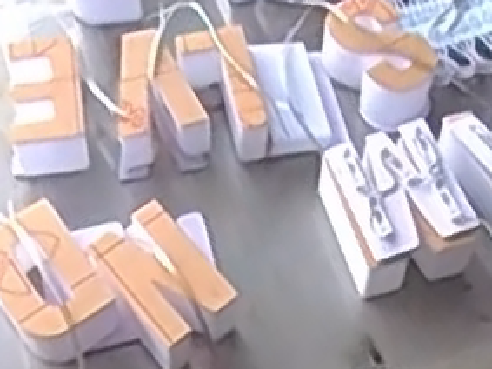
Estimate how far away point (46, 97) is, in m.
0.754
